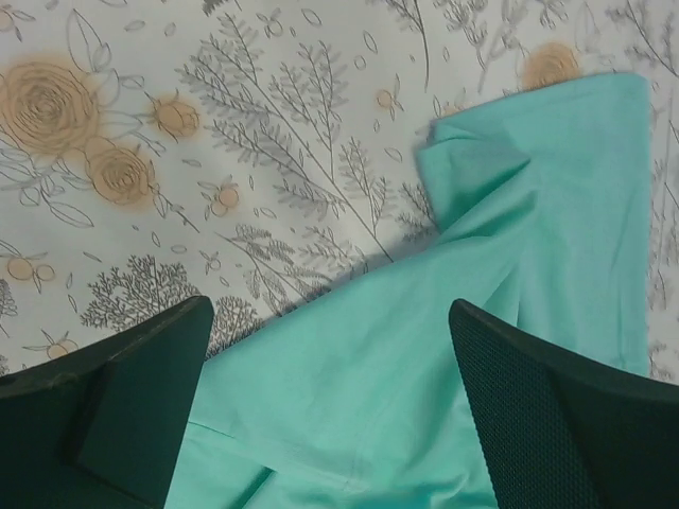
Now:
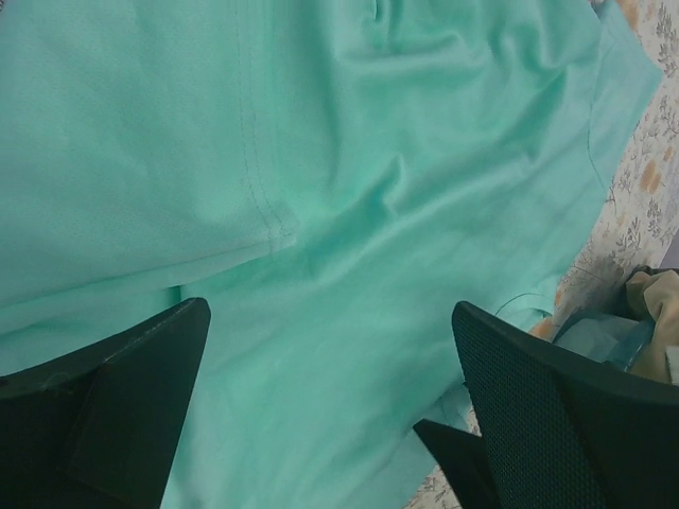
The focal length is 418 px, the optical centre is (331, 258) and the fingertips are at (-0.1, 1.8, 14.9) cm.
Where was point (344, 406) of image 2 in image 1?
out of view
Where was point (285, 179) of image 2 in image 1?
[382, 448]
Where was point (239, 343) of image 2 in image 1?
out of view
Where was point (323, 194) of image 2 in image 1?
[395, 471]
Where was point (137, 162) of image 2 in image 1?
[311, 394]
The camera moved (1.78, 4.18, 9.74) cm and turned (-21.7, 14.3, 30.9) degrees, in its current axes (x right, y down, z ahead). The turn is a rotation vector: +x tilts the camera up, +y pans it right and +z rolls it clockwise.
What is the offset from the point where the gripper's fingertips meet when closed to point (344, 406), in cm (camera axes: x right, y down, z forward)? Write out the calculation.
In image 1: out of view, so can't triangulate
Estimated depth ~ 29.3 cm
Right of the camera = (x - centre x) * depth / focal length = (344 - 331) * 29.3 / 418 = 0.9 cm
Down from the camera = (y - centre y) * depth / focal length = (406 - 258) * 29.3 / 418 = 10.4 cm
Offset = (right, down, depth) - fingertips = (0.9, 10.4, 29.3) - (-0.1, 1.8, 14.9) = (1.0, 8.6, 14.4) cm
Between the fingers? no
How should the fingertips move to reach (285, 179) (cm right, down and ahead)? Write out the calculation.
In image 1: (382, 448)
Lens distortion: small
With the camera's turn undone = (382, 448) rotated by (21.7, -14.3, -30.9) degrees = (323, 262)
Disparity in y = 262 - 179 = 83 px
Pixels from centre = 262 - 258 = 4 px
Depth = (focal length * move down - pixels from centre * move ahead) / disparity = (418 * 4.18 - 4 * 9.74) / 83 = (1747.24 - 38.96) / 83 = 1708.28 / 83 = 20.6 cm
Right of the camera = (x - centre x) * depth / focal length = (285 - 331) * 20.6 / 418 = -2.3 cm
Down from the camera = (y - centre y) * depth / focal length = (179 - 258) * 20.6 / 418 = -3.9 cm
Offset = (right, down, depth) - fingertips = (-2.3, -3.9, 20.6) - (-0.1, 1.8, 14.9) = (-2.2, -5.7, 5.7) cm
Between the fingers? no
